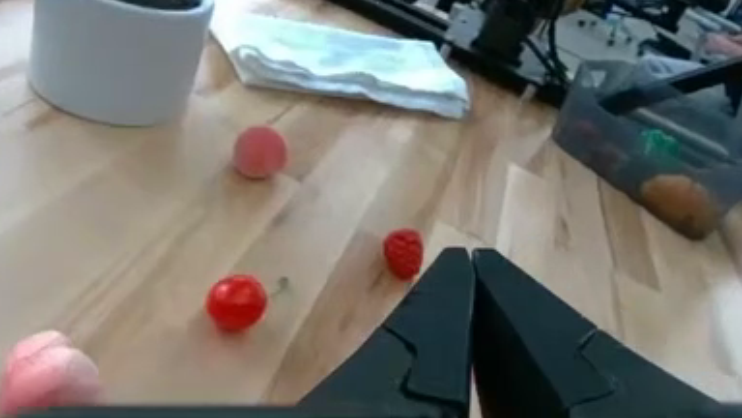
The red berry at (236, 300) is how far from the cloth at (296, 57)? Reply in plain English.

The vector from the cloth at (296, 57) to the red berry at (236, 300) has a length of 11.5 in.

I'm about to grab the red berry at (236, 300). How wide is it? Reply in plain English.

The red berry at (236, 300) is approximately 0.9 in in width.

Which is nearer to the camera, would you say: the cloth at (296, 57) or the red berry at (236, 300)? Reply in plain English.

Weighing the cloth at (296, 57) against the red berry at (236, 300) for camera distance, the nearer is the red berry.

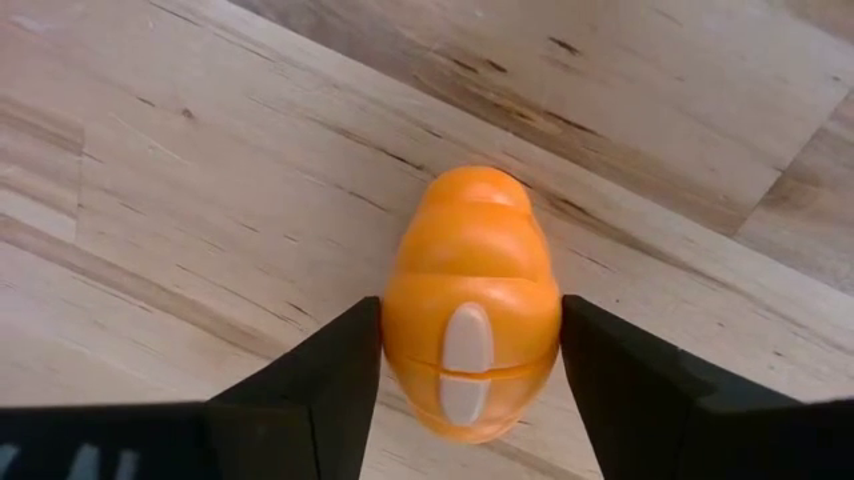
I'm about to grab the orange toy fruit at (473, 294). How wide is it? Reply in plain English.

The orange toy fruit at (473, 294) is approximately 1.5 in in width.

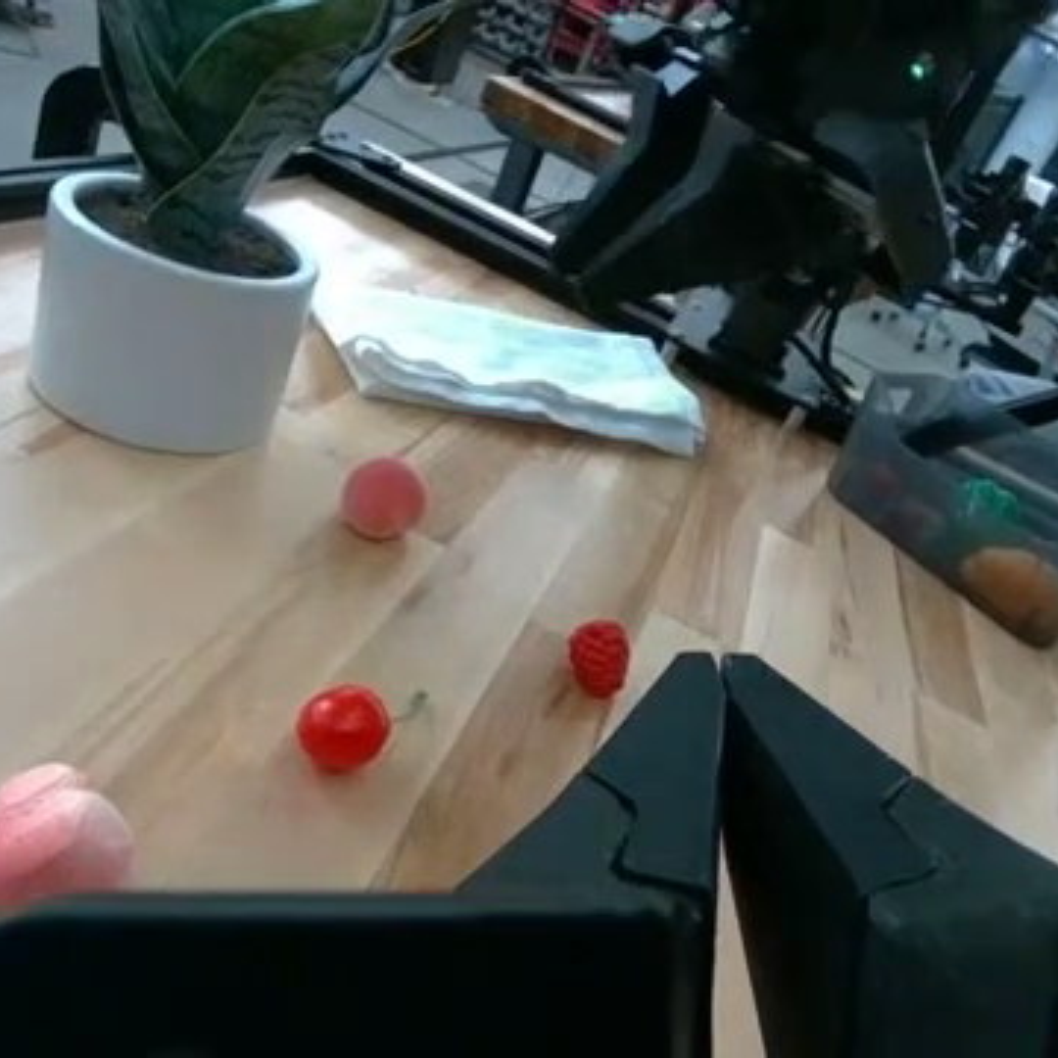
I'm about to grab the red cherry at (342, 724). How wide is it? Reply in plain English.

The red cherry at (342, 724) is approximately 1.0 in in width.

